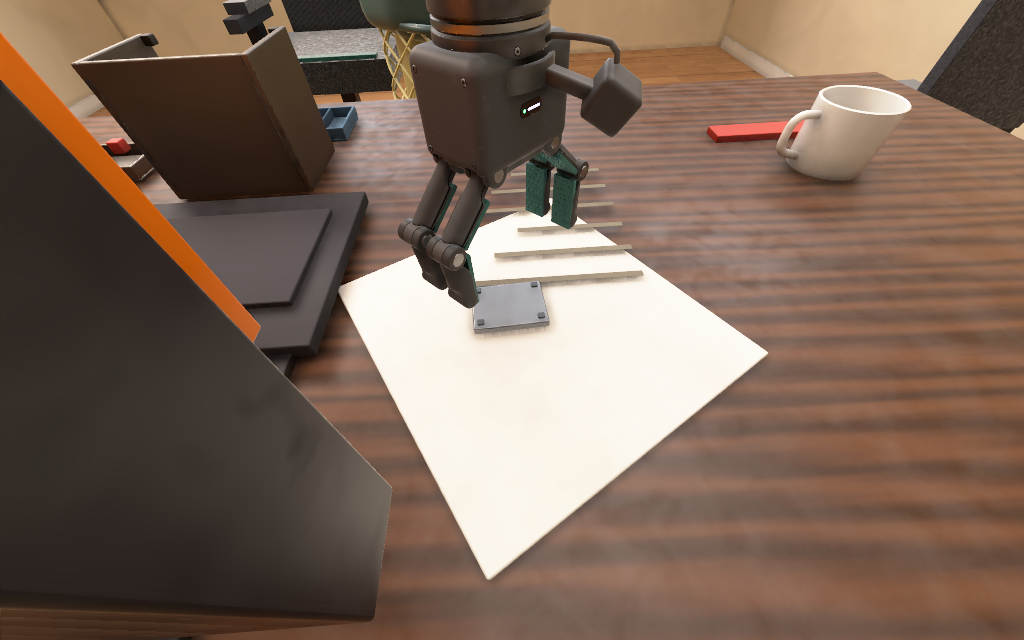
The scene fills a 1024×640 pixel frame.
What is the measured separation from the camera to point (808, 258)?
0.415 m

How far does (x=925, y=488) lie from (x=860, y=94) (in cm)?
53.0

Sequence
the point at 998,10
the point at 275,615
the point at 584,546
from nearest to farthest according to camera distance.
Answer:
the point at 275,615
the point at 584,546
the point at 998,10

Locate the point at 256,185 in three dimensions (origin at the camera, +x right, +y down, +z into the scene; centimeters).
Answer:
(-36.8, -19.4, 52.8)

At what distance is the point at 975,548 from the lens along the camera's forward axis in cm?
23.4

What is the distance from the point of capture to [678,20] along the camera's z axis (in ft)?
10.943

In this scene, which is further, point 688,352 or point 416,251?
point 688,352

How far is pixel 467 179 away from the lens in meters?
0.550

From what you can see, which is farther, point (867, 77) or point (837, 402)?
point (867, 77)

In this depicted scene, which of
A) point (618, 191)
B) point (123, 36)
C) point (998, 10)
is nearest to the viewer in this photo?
point (618, 191)

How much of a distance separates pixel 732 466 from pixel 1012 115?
180.8cm

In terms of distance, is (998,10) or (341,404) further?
(998,10)

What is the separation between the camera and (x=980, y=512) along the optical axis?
0.247 meters

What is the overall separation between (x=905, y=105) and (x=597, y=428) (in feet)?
1.919

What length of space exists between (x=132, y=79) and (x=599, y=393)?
624mm

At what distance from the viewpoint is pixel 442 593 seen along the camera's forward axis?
0.228m

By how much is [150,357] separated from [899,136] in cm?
92.4

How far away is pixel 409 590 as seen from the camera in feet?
0.753

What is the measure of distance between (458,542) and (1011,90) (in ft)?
6.301

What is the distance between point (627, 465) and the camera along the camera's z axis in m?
0.271

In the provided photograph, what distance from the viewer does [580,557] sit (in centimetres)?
23.8

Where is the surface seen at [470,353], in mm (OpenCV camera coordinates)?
(-39, 31, 340)

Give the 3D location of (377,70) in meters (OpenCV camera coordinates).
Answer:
(-0.575, -1.066, 1.564)
